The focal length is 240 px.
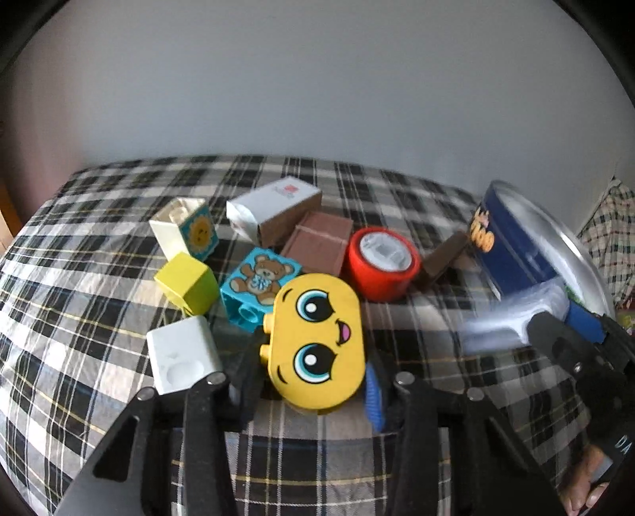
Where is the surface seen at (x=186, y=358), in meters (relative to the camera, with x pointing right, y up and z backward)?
(-0.059, -0.042, -0.100)

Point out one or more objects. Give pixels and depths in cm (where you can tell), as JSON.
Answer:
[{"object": "yellow face block", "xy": [318, 341], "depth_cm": 9.8}, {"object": "silver box", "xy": [274, 208], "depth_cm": 18.5}, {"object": "white block", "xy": [181, 359], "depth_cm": 9.9}, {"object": "plaid cloth", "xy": [79, 278]}, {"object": "red roll", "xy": [383, 268], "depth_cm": 15.8}, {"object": "sun-printed block", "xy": [187, 230], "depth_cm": 13.9}]

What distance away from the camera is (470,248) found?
0.235 meters

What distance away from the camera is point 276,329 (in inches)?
3.94

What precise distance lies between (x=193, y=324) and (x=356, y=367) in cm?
8.3

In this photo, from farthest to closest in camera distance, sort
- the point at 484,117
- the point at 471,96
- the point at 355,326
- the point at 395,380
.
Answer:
the point at 484,117 > the point at 471,96 > the point at 355,326 > the point at 395,380

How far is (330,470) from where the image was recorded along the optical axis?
9.1 cm

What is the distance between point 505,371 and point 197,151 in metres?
0.455

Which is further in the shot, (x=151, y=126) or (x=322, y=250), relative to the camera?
(x=151, y=126)

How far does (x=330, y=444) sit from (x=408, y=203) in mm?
273

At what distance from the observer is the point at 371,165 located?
13.44 inches

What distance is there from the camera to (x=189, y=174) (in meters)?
0.268

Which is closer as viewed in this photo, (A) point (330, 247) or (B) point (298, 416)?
(B) point (298, 416)

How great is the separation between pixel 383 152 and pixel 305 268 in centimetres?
27.2

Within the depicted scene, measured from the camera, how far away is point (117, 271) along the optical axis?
0.153 meters

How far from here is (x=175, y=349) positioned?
0.335 ft

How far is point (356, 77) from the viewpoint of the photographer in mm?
244

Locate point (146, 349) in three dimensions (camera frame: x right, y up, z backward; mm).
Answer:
(-101, -48, -119)
